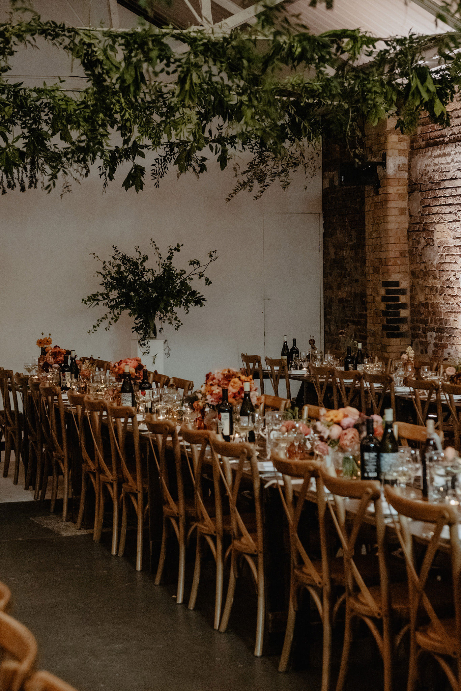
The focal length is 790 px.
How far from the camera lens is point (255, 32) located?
16.8 ft

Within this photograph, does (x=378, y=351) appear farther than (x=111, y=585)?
Yes

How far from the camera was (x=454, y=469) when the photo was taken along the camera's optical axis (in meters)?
3.09

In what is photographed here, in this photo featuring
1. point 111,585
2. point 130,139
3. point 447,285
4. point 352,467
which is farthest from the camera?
point 447,285

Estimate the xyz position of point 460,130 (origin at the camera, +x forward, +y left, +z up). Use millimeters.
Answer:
(8602, -2502, 2342)

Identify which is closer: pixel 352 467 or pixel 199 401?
pixel 352 467

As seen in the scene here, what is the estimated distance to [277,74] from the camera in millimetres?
5680

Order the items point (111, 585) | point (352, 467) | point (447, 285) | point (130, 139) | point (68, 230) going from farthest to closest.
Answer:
point (68, 230) → point (447, 285) → point (130, 139) → point (111, 585) → point (352, 467)

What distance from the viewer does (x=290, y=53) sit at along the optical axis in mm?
5109

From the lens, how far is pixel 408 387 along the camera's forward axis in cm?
740

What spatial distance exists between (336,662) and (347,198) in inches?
328

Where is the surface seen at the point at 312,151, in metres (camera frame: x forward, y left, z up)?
(11.66, -1.22, 2.86)

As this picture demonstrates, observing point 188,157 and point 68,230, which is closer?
point 188,157

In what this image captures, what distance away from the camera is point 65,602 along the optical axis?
14.5 feet

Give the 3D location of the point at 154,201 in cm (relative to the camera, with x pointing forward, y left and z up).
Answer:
(1112, 107, 203)

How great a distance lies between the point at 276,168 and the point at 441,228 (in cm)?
309

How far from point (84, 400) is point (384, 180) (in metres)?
5.52

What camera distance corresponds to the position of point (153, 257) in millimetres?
11141

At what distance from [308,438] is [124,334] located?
23.2 ft

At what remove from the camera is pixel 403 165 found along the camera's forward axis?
9.56 metres

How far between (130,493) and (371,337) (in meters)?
5.68

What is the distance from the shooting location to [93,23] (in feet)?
35.1

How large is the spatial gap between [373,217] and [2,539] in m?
6.33
